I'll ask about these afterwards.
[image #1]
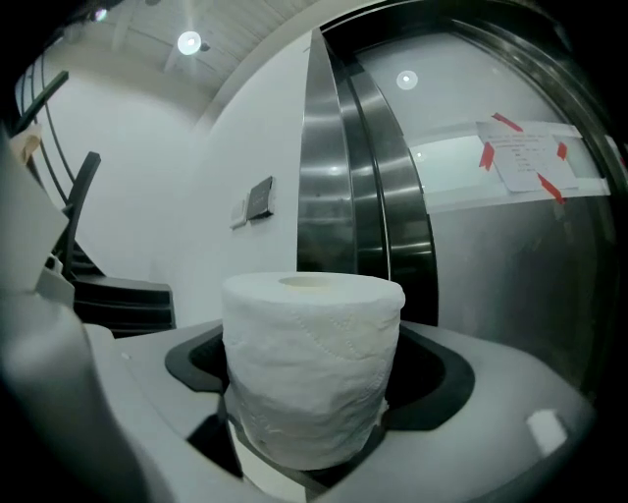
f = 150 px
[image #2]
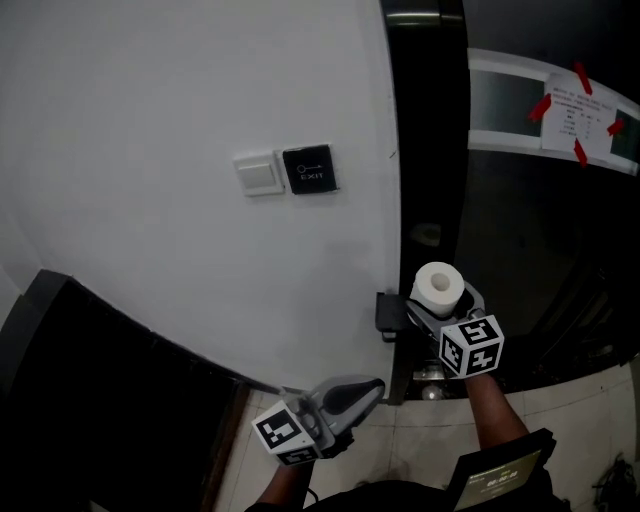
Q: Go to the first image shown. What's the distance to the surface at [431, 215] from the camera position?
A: Approx. 10.9 in.
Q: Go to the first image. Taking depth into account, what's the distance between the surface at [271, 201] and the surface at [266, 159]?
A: Approx. 6.5 in.
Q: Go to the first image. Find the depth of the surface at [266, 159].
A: Approx. 14.2 in.
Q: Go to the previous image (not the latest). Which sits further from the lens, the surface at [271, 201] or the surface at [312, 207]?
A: The surface at [271, 201].
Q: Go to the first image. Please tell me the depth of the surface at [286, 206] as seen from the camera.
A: Approx. 11.0 in.
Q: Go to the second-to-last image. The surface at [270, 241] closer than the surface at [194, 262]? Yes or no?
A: Yes.
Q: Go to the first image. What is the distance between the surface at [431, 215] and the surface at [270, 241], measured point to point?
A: Approx. 14.0 in.
